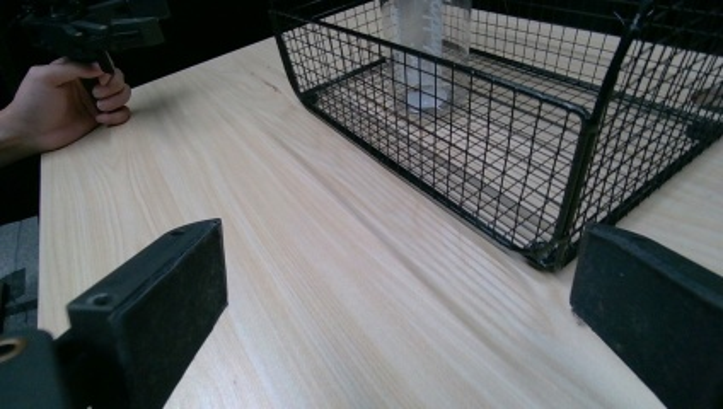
depth of the spot at pixel (x=350, y=348)	199 mm.
depth order the spot at pixel (x=532, y=336) vs the spot at pixel (x=408, y=241) - farther	The spot at pixel (x=408, y=241).
sensor-to-spot at pixel (x=466, y=278) distance	220 mm.
the spot at pixel (x=404, y=247) depth estimate	244 mm.
the spot at pixel (x=420, y=113) range from camera	338 mm.
camera depth of the spot at pixel (x=263, y=69)	508 mm.
